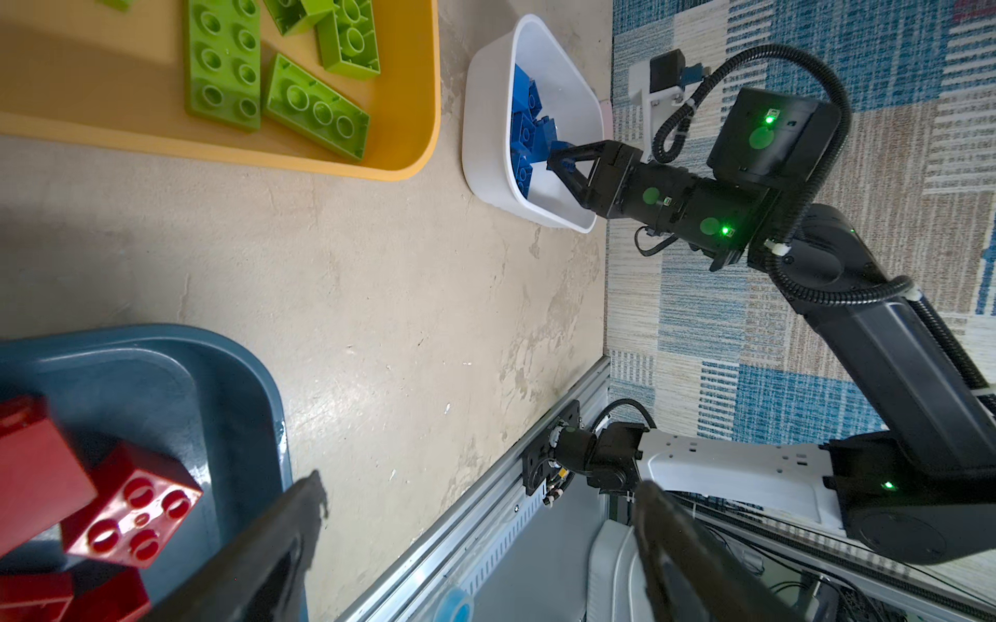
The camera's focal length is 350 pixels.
Tell me the up/down offset of the white rounded plastic bin at [527, 48] relative to the end effector's line of sight in the wrist image.

14.4 cm up

In the wrist camera image, what side-to-side and up-down translation aligns the tool tip with the yellow bin at [91, 63]?

16.8 cm to the left; 10.7 cm up

Say whether the arm needs to shift left or right to align with the red lego at [122, 527].

left

Say the depth of the white rounded plastic bin at [527, 48].

approx. 34.8 cm

Does the TCP fall short of the yellow bin at [91, 63] after 6 cm along its heading? (Y/N)

Y

How far ahead, along the approach direction, is the red lego at [122, 527] from the gripper fingers?

approx. 2.6 cm

gripper has to go right for the white rounded plastic bin at [527, 48]? (Y/N)

Y

How far up or down in the gripper frame must the TCP shift to be aligned with the red lego at [122, 527]?

5.5 cm down

